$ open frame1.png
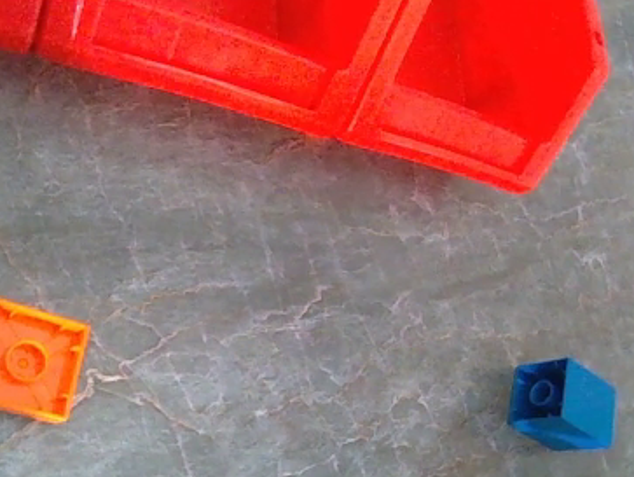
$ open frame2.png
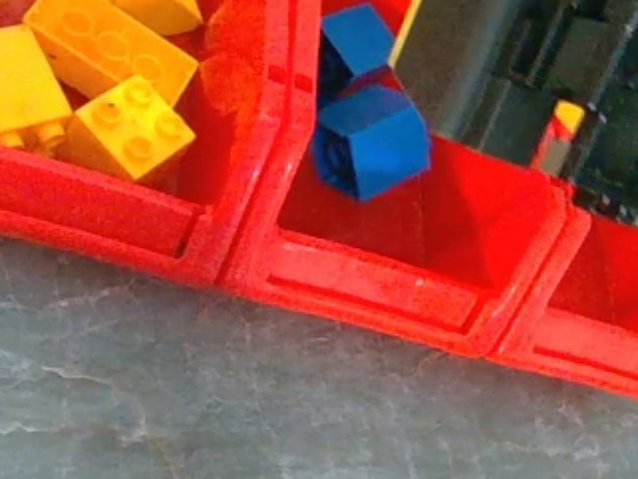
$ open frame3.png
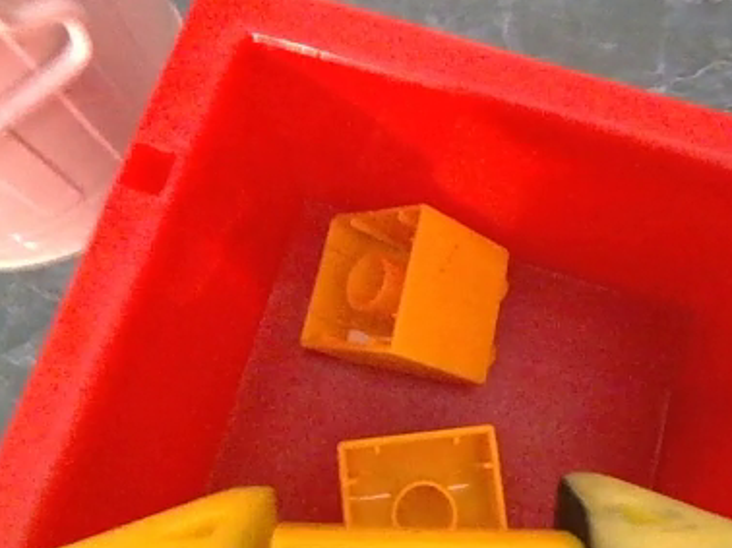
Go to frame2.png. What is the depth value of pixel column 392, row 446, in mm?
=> 318 mm
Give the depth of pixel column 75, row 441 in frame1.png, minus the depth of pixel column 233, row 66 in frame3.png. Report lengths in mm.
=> 100 mm
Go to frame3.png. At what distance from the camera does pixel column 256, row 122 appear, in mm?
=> 133 mm
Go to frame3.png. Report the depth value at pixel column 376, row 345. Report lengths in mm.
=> 160 mm
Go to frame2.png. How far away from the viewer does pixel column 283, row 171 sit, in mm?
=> 260 mm
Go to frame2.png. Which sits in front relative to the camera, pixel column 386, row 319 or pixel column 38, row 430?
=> pixel column 38, row 430
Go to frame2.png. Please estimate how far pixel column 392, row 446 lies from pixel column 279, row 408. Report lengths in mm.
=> 53 mm
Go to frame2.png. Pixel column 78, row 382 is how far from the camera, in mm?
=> 264 mm
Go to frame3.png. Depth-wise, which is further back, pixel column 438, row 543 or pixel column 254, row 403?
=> pixel column 254, row 403
